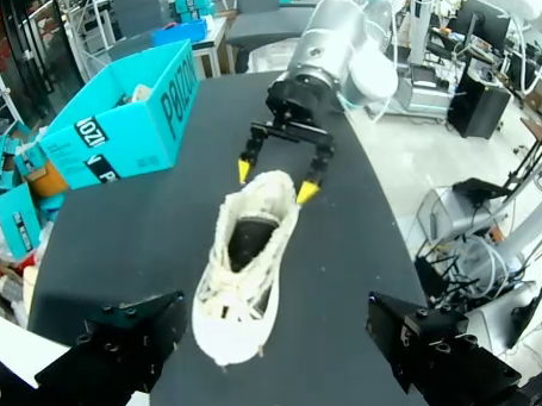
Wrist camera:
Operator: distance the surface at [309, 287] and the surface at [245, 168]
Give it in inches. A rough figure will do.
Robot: About 8in apart.
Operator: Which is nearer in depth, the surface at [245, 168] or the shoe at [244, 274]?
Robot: The shoe at [244, 274], I think.
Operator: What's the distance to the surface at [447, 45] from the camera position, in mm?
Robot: Depth: 1603mm.
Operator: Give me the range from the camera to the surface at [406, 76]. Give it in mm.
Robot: Roughly 1654mm.
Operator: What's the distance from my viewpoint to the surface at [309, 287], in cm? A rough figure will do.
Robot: I'd estimate 31cm.
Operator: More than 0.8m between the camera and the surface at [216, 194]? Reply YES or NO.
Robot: NO.
